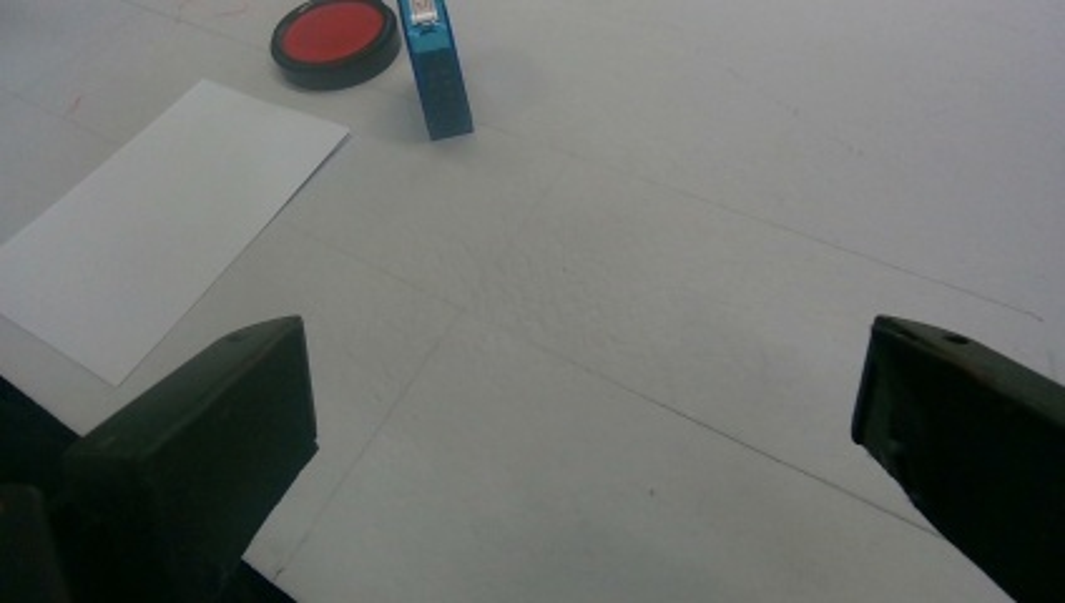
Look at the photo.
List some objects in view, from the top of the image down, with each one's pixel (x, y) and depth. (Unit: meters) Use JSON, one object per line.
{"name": "blue box", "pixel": [425, 26], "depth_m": 0.221}
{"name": "red ink pad", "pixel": [320, 43], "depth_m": 0.289}
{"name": "white paper sheet", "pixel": [101, 277], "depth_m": 0.234}

